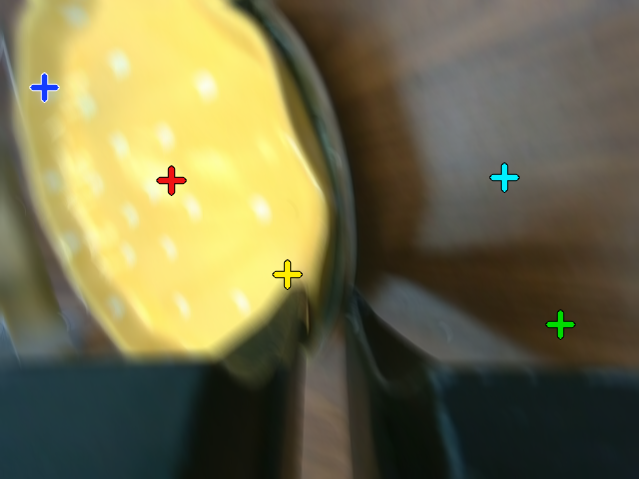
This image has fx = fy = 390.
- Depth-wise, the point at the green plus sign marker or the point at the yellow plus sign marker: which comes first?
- the point at the green plus sign marker
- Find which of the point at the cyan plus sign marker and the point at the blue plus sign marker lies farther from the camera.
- the point at the blue plus sign marker
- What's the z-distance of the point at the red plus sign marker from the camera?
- about 186 mm
